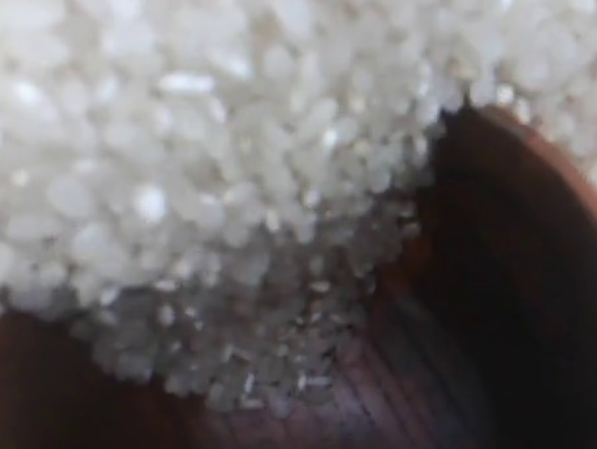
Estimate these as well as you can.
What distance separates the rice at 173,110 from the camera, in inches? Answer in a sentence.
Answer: In camera coordinates, the rice at 173,110 has a depth of 2.6 inches.
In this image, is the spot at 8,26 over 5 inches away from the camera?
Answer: No.
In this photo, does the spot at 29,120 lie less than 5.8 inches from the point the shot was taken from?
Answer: Yes.
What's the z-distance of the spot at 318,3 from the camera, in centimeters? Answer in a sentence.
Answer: The spot at 318,3 has a depth from the camera of 6.5 centimeters.
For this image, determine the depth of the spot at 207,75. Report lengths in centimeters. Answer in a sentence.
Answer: In this image, the depth of the spot at 207,75 is roughly 6.5 centimeters.
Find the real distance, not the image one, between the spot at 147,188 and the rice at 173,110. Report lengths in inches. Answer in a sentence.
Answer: The spot at 147,188 and the rice at 173,110 are 0.4 inches apart.
